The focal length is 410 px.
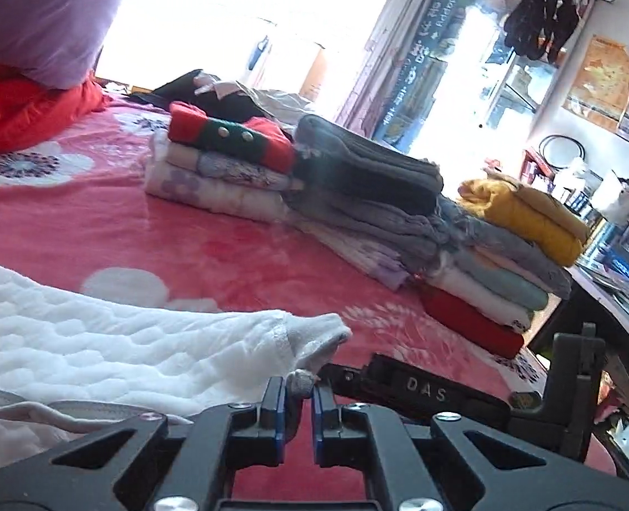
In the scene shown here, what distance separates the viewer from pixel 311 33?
128.08 inches

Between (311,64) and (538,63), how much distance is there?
2.244 metres

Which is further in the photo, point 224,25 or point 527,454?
point 224,25

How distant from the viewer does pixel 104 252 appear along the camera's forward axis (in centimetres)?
40.0

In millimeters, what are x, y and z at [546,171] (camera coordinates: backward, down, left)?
(-1637, -398, -1045)

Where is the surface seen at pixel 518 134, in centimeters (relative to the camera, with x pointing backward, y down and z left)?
(-187.2, -63.5, -103.6)

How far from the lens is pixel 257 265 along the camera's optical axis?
51.0 cm

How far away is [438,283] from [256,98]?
0.809 meters

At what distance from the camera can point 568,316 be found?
111.5 centimetres

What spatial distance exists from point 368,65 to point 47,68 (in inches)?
80.61

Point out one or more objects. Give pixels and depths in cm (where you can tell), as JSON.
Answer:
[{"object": "pink floral bed", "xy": [86, 222], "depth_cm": 43.2}, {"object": "white quilted garment", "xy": [36, 333]}]

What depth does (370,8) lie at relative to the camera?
2193mm

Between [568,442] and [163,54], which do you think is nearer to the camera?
[568,442]

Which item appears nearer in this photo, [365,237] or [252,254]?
[252,254]

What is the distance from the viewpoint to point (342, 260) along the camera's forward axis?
2.111 feet

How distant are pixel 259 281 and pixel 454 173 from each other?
1.640 m

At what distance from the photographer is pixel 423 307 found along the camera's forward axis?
63.7 cm

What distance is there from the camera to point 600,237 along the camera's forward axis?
1346mm
